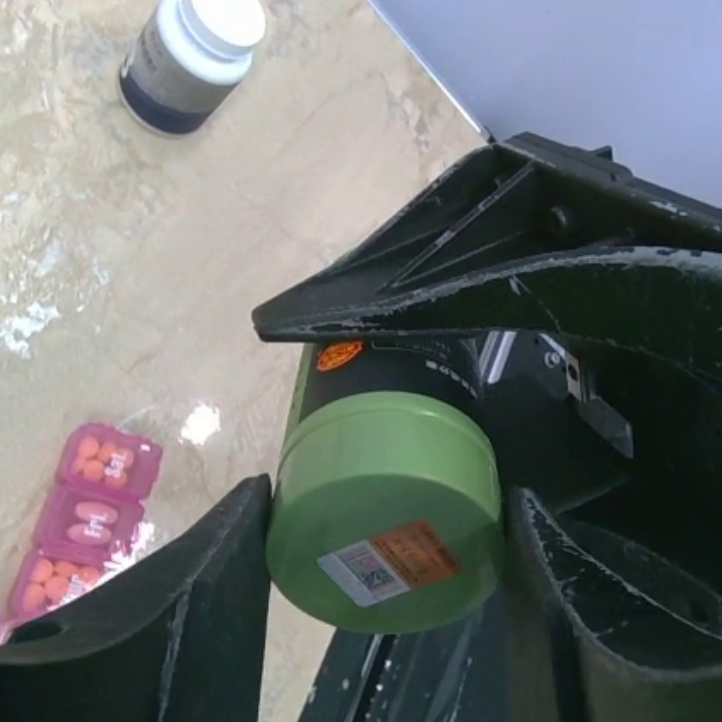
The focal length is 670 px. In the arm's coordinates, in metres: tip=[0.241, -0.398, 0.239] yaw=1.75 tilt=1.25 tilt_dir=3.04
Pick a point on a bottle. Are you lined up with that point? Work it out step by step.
Bottle: pixel (189, 59)
Where the gripper would land if lowered vertically: (389, 495)
Gap right in the image ~ -0.010 m
Gap up in the image ~ 0.230 m
Image right, in the arm's axes = (cos(yaw), sin(yaw)) = (cos(1.75), sin(1.75)) = (-0.178, 0.984)
Image up, in the arm's axes = (-sin(yaw), cos(yaw)) = (-0.984, -0.178)
Move = gap right * image right + gap up * image up = -0.010 * (-0.178, 0.984) + 0.230 * (-0.984, -0.178) = (-0.225, -0.051) m
Target = tip + move = (0.241, -0.398) + (-0.225, -0.051) = (0.016, -0.449) m
Distance to move = sqrt((-0.225)**2 + (-0.051)**2) = 0.231 m
Lined up (within 0.02 m)? 0.231 >= 0.02, so no
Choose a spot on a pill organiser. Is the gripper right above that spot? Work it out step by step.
Pill organiser: pixel (113, 464)
Where the gripper would land if lowered vertically: (389, 495)
Gap right in the image ~ -0.006 m
Gap up in the image ~ 0.037 m
Image right, in the arm's axes = (cos(yaw), sin(yaw)) = (cos(1.75), sin(1.75)) = (-0.178, 0.984)
Image up, in the arm's axes = (-sin(yaw), cos(yaw)) = (-0.984, -0.178)
Move = gap right * image right + gap up * image up = -0.006 * (-0.178, 0.984) + 0.037 * (-0.984, -0.178) = (-0.035, -0.012) m
Target = tip + move = (0.241, -0.398) + (-0.035, -0.012) = (0.206, -0.410) m
Distance to move = sqrt((-0.035)**2 + (-0.012)**2) = 0.037 m
Lined up (within 0.02 m)? 0.037 >= 0.02, so no
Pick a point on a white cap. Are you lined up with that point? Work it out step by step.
White cap: pixel (223, 12)
Where the gripper would land if lowered vertically: (389, 495)
Gap right in the image ~ -0.004 m
Gap up in the image ~ 0.247 m
Image right, in the arm's axes = (cos(yaw), sin(yaw)) = (cos(1.75), sin(1.75)) = (-0.178, 0.984)
Image up, in the arm's axes = (-sin(yaw), cos(yaw)) = (-0.984, -0.178)
Move = gap right * image right + gap up * image up = -0.004 * (-0.178, 0.984) + 0.247 * (-0.984, -0.178) = (-0.242, -0.048) m
Target = tip + move = (0.241, -0.398) + (-0.242, -0.048) = (-0.001, -0.446) m
Distance to move = sqrt((-0.242)**2 + (-0.048)**2) = 0.247 m
Lined up (within 0.02 m)? 0.247 >= 0.02, so no
